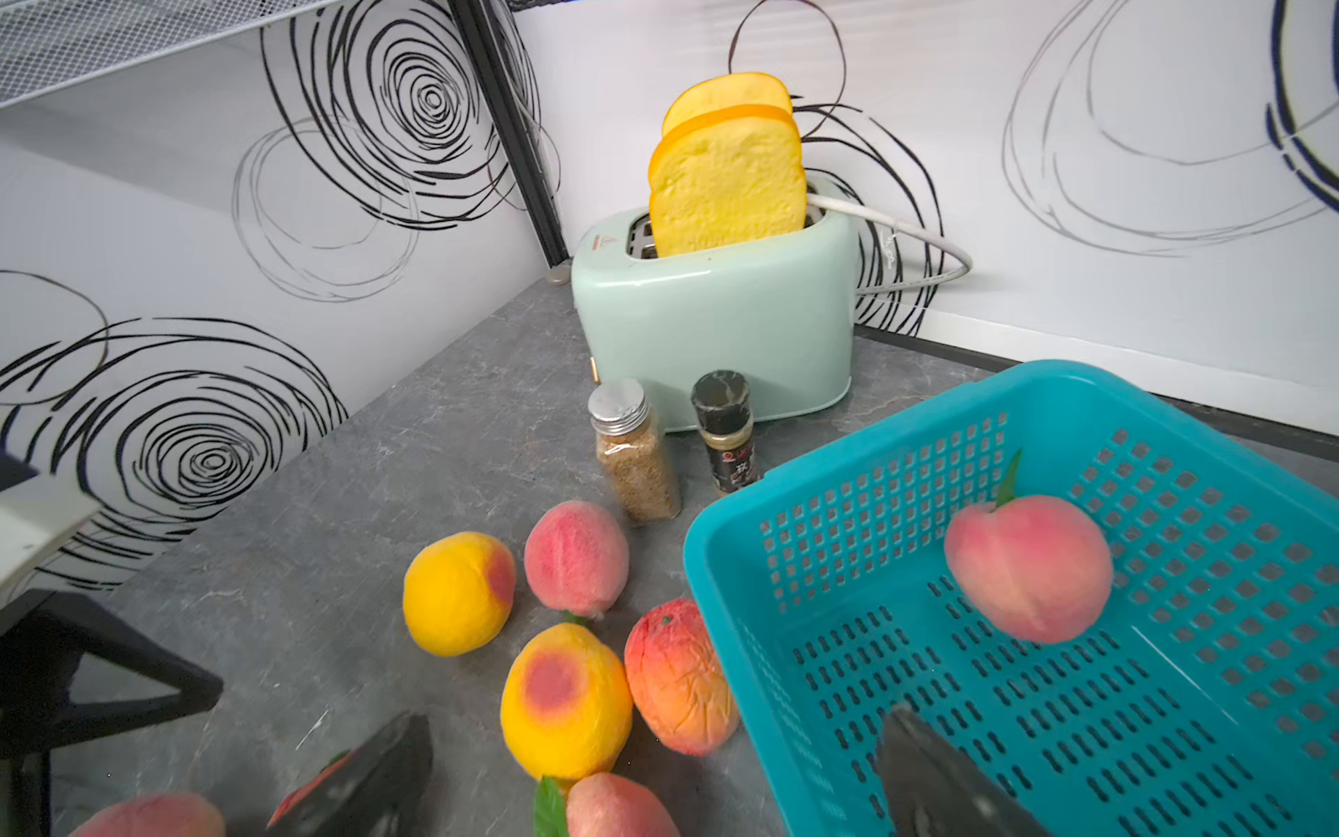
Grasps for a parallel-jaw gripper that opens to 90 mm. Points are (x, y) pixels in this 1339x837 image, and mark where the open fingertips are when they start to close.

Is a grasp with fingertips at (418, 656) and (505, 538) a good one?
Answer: Yes

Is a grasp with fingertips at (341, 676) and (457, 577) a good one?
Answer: No

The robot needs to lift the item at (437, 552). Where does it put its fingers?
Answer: [[412, 650], [510, 542]]

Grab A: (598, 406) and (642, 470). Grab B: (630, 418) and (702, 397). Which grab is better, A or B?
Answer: A

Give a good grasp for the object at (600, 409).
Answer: [[575, 441], [679, 431]]

